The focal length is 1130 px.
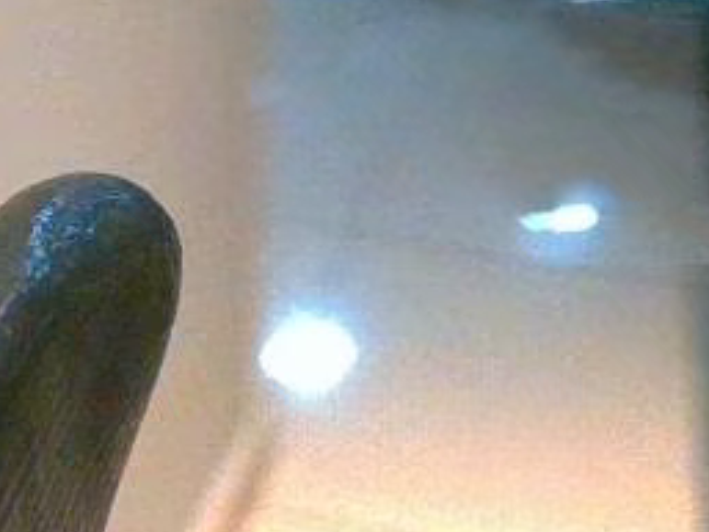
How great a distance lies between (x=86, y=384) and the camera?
8.2 cm

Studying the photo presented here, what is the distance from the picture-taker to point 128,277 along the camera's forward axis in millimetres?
89

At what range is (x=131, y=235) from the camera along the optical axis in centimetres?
9.0

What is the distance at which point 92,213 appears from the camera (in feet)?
0.291

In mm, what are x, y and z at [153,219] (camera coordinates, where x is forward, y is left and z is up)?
(94, 17, 4)

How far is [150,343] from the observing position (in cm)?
9.5

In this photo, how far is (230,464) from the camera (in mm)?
1070

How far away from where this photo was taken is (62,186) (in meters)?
0.092

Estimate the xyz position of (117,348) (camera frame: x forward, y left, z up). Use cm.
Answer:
(8.8, 1.8, -0.6)

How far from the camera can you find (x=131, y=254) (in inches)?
3.52

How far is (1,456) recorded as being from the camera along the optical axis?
0.070 m
